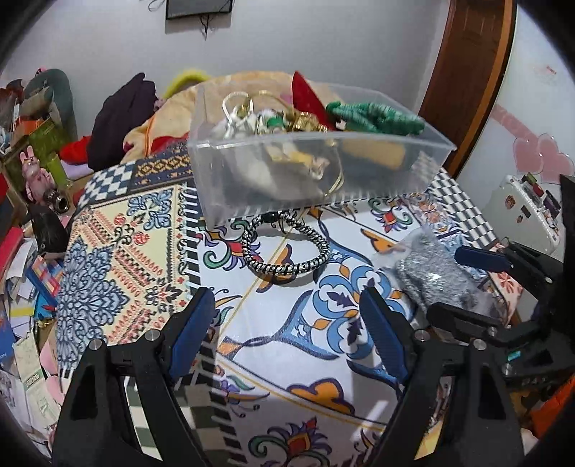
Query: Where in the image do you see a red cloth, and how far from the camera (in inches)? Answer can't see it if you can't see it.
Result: (305, 93), 6.8 inches
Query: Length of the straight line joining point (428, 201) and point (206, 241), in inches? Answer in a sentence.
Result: The distance from point (428, 201) to point (206, 241) is 9.7 inches.
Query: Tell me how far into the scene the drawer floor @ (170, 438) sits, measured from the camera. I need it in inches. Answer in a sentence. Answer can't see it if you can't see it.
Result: can't see it
